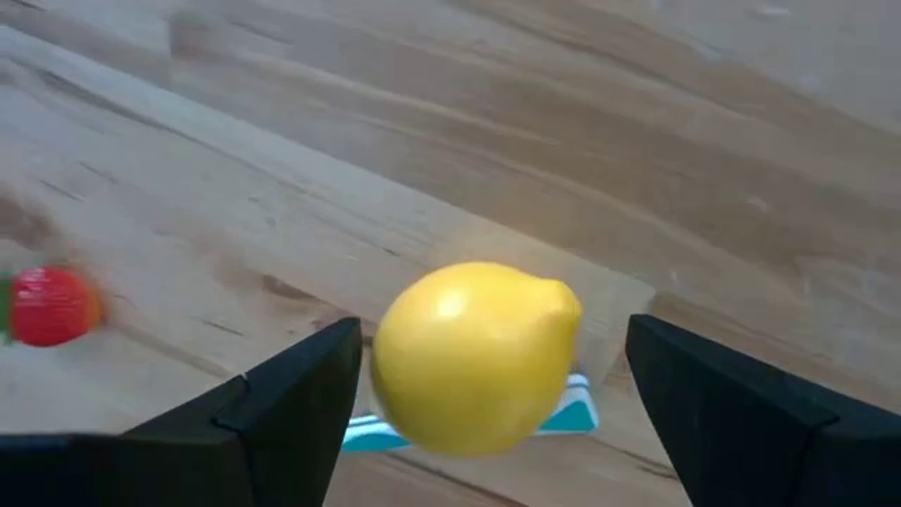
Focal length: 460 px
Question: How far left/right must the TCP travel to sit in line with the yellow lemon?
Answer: left by 0.008 m

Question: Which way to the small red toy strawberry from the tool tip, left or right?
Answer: left

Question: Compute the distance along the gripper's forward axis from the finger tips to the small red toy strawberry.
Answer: 0.039 m

